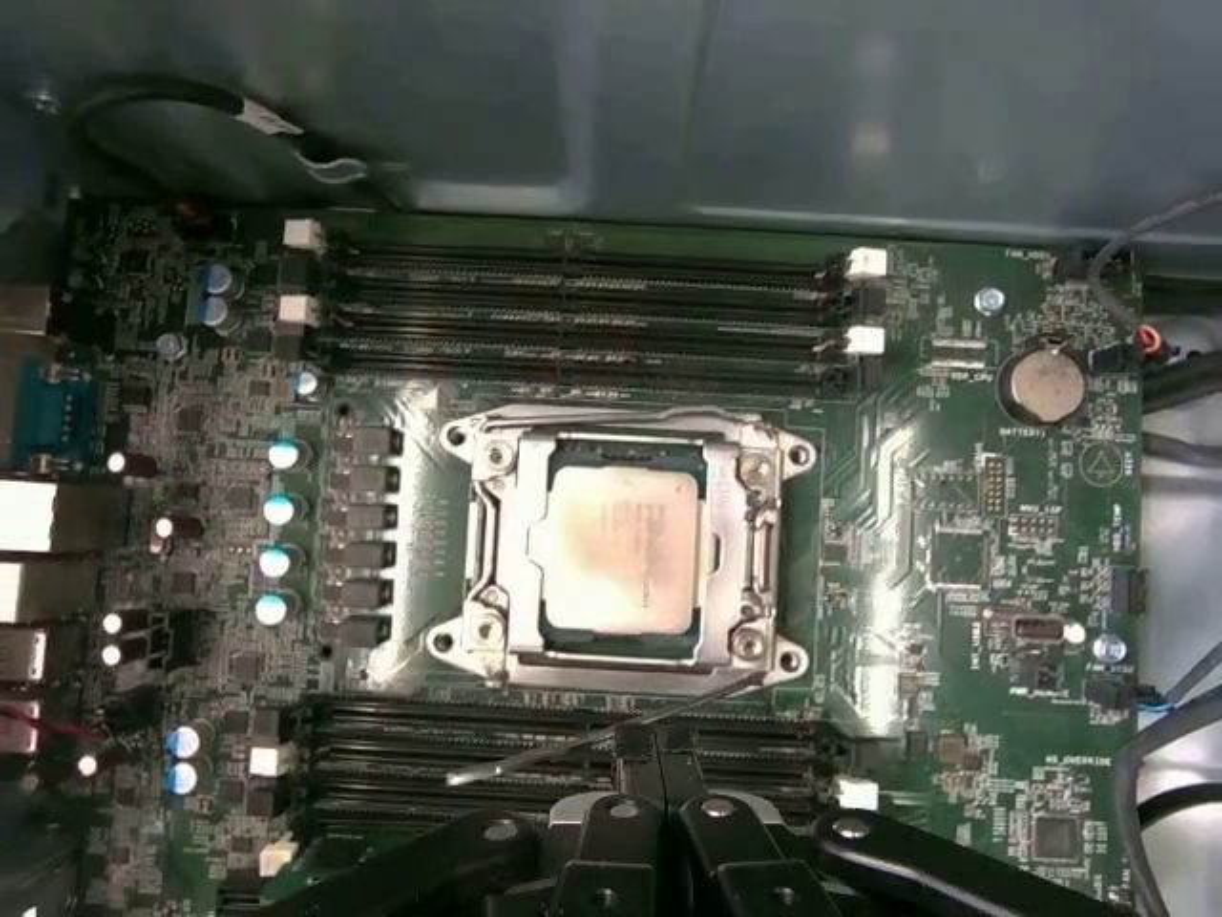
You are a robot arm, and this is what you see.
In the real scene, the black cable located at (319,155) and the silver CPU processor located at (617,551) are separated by one hundred twenty-six millimetres, point to point.
